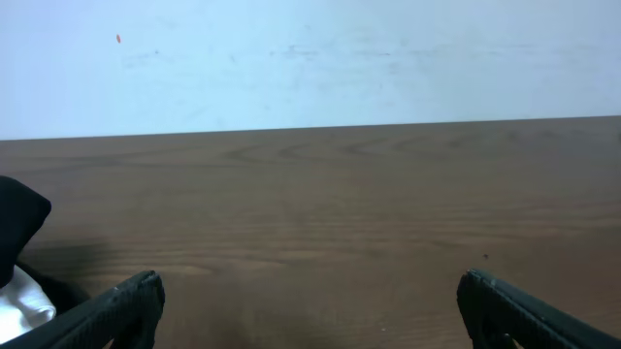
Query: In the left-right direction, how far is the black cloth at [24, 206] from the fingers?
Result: 197 millimeters left.
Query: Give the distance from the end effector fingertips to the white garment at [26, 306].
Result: 207 millimeters.
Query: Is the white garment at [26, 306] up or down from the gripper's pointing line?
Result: Down.
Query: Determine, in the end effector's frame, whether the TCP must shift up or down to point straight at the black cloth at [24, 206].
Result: Down.
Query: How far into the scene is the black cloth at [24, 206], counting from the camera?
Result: 213 millimeters.
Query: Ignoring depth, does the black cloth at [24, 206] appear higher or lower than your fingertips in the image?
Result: Higher.
